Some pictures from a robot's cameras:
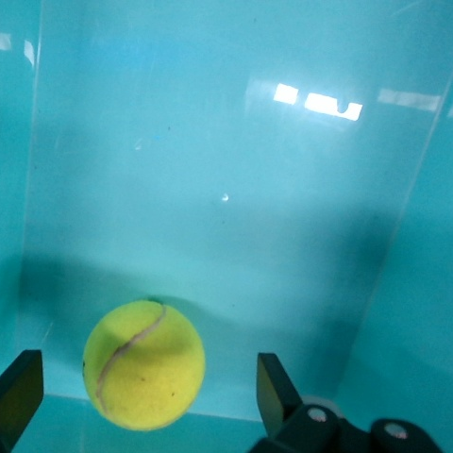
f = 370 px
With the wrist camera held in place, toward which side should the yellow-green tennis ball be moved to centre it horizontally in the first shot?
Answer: Right
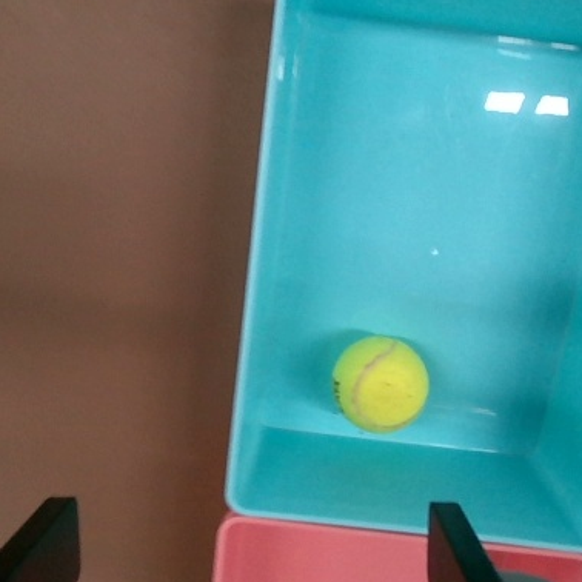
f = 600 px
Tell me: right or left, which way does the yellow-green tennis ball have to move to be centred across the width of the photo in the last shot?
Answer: Left
